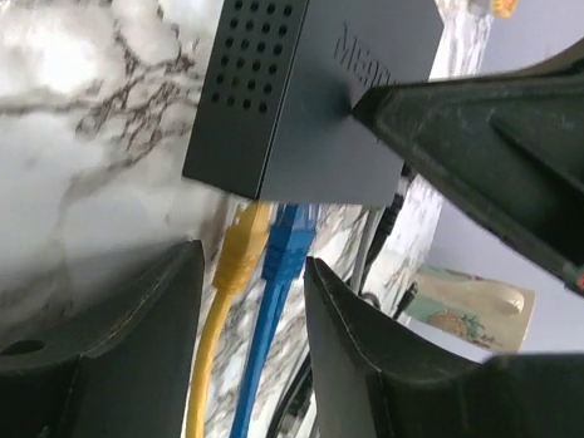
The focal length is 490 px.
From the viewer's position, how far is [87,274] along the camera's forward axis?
0.114 metres

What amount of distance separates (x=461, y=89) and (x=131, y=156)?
9.9 centimetres

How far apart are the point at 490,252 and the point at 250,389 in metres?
0.591

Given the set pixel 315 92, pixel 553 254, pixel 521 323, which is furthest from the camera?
pixel 521 323

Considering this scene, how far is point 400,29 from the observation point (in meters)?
0.190

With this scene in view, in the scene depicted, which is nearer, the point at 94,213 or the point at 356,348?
the point at 356,348

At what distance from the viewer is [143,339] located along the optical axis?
91 mm

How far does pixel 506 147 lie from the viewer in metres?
0.157

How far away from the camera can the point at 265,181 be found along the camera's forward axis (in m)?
0.128

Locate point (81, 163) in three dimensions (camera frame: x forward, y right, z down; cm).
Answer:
(10.2, -4.5, -1.2)

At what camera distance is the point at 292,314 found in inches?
9.97

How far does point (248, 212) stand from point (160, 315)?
0.185 ft

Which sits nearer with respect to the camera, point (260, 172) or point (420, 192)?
point (260, 172)

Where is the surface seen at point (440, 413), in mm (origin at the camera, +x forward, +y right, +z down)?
(46, 14, 18)

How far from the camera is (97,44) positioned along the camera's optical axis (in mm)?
97

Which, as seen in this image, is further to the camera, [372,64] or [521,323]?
[521,323]

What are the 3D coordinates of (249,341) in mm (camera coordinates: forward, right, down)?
(214, -19, 53)

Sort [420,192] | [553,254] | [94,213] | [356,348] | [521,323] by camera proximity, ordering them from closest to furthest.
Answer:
[356,348]
[94,213]
[553,254]
[420,192]
[521,323]

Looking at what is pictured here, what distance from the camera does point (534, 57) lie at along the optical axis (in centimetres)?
63.5

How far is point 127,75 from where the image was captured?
10.7cm

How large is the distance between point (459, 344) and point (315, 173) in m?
0.678

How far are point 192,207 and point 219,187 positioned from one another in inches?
0.71
